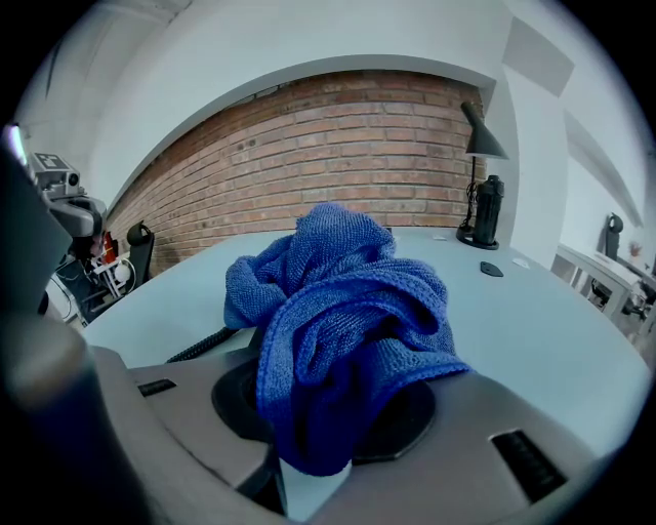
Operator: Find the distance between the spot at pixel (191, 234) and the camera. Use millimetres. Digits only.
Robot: 885
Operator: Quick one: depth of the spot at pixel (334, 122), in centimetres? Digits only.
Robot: 50.7
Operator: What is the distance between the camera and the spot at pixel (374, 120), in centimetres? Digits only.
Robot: 47.7
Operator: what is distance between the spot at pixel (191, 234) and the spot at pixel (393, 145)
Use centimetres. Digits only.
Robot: 132.2
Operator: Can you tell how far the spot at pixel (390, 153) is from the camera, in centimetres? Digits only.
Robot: 52.2
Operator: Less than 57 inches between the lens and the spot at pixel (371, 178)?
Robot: Yes
